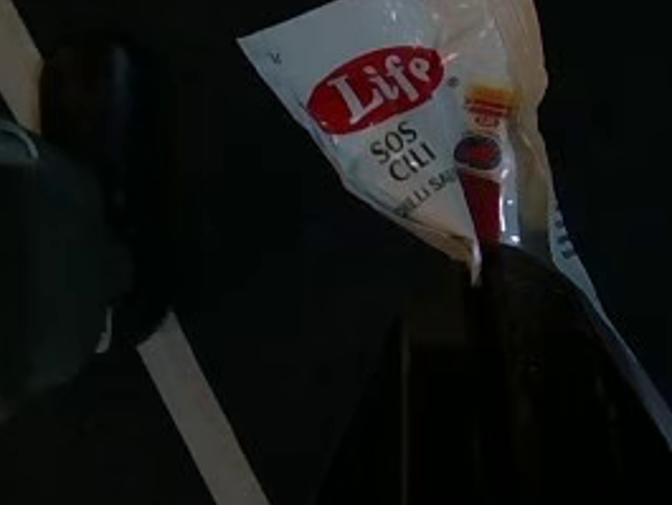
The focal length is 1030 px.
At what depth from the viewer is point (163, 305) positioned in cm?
65.6

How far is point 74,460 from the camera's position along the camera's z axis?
2.267ft

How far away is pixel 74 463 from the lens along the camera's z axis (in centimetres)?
69.1

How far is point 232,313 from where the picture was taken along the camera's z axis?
65.4cm

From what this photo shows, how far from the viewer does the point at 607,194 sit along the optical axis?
25.01 inches

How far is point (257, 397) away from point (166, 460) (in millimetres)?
77

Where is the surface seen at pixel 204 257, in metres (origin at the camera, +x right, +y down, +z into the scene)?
(-0.081, 0.002, 0.647)

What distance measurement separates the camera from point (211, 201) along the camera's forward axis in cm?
63.8

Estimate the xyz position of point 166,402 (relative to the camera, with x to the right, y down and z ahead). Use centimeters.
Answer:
(-10.7, 9.3, 67.8)

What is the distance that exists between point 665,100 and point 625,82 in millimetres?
28

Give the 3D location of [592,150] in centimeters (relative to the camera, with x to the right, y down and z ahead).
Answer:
(15.9, -6.3, 63.0)

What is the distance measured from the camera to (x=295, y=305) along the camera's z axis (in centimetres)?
65.0

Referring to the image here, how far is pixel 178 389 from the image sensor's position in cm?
67.4

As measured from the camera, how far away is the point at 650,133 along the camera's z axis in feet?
2.052
